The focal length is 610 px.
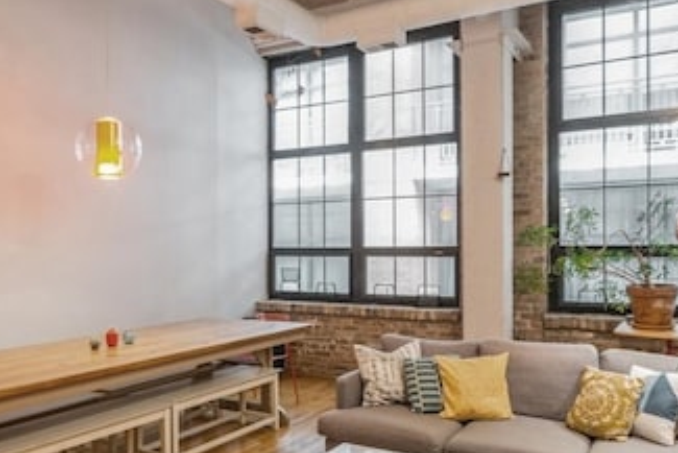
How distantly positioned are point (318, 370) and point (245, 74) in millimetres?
3294

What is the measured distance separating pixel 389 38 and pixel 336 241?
2.34 meters

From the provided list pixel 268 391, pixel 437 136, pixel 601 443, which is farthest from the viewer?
pixel 437 136

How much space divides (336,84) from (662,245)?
3.57m

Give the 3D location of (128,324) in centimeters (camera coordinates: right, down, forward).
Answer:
(-181, 84, 519)

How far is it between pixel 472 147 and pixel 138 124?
9.48ft

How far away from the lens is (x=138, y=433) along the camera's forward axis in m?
3.81

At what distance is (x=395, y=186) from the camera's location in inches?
250

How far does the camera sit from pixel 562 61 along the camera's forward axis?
5.52 metres

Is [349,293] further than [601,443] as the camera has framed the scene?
Yes

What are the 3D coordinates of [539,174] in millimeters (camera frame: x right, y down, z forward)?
(1769, -459, 5483)

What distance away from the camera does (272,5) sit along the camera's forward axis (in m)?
5.00

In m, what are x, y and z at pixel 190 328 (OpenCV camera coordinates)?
(-1.14, 0.79, 4.66)

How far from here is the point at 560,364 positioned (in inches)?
144

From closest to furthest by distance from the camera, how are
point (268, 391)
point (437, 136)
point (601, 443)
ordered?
point (601, 443)
point (268, 391)
point (437, 136)

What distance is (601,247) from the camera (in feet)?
17.3

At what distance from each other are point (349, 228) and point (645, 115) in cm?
297

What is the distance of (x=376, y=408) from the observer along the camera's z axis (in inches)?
147

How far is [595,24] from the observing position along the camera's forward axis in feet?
17.7

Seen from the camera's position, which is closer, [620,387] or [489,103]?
[620,387]

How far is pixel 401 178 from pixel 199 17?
2561 millimetres

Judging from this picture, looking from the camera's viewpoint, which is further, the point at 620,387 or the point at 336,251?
the point at 336,251

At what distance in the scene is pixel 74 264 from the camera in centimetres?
476
